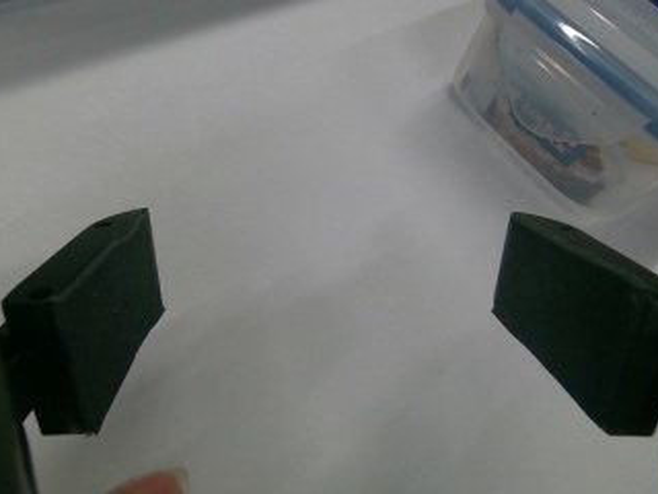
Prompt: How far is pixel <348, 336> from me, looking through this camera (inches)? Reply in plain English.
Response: The camera is 5 inches from pixel <348, 336>.

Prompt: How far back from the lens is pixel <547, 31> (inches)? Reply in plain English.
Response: Pixel <547, 31> sits about 6 inches away.

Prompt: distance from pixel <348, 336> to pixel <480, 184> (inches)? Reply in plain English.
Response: Somewhere around 3 inches.

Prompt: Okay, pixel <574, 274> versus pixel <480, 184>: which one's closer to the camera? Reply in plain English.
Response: Pixel <574, 274> is in front.

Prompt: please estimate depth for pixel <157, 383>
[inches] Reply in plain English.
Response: Maybe 4 inches.

